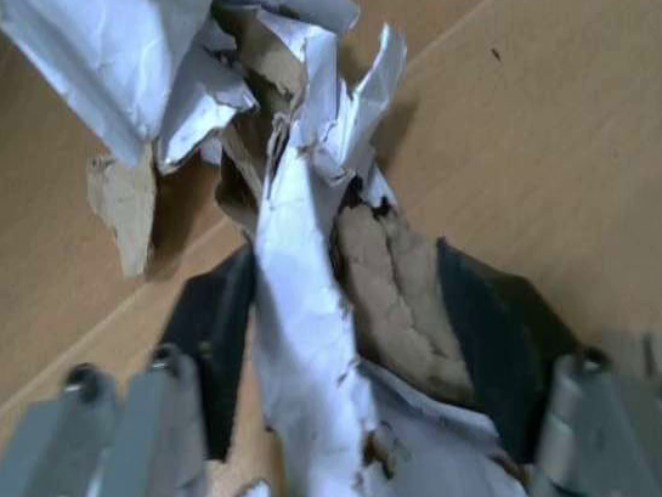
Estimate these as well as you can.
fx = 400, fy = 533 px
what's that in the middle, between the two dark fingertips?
torn white and brown paper or cardboard
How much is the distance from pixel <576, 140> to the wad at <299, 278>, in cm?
It's about 11.9 centimetres.
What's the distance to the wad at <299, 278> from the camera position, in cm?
Its depth is about 10.8 centimetres.
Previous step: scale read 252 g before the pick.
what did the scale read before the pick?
It read 252 g.
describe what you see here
Two black-tipped gripper fingers are on either side of crumpled, torn white and brown paper or cardboard, over a tan surface.
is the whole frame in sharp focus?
No, it's soft overall and the gripper parts near the bottom are blurry.
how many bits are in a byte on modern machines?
8 bits
